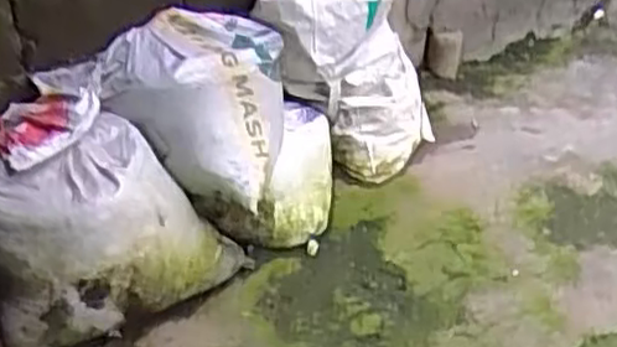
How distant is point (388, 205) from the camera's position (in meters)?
2.02

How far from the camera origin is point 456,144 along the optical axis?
2.23 metres

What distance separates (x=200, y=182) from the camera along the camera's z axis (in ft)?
5.62

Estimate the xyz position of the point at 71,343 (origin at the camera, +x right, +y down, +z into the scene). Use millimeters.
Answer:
(-450, 324, 1618)

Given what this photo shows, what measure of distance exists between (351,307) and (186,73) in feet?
1.97

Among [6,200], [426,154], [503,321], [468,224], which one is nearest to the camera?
[6,200]

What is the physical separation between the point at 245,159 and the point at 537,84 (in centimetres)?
133.9

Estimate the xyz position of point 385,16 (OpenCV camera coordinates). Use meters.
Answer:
(0.179, -0.362, 1.922)

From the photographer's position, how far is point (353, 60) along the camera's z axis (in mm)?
1993

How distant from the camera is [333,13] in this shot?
1.90 metres

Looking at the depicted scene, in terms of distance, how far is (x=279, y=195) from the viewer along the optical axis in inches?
74.85

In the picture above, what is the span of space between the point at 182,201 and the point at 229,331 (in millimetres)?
281

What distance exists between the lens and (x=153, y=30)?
1.79 metres

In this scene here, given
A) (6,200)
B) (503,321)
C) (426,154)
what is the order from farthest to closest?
(426,154) > (503,321) > (6,200)

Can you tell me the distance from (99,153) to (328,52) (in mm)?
623

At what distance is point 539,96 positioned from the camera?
259.7 cm

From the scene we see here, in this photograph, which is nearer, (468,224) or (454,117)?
(468,224)

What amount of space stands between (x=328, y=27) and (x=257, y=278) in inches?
23.67

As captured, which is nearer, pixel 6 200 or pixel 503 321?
pixel 6 200

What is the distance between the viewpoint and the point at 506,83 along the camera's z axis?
258.8 centimetres

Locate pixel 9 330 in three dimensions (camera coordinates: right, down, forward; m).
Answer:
(-0.574, 0.301, 1.645)

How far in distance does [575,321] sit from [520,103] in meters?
0.97

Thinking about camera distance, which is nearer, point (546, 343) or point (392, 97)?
point (546, 343)
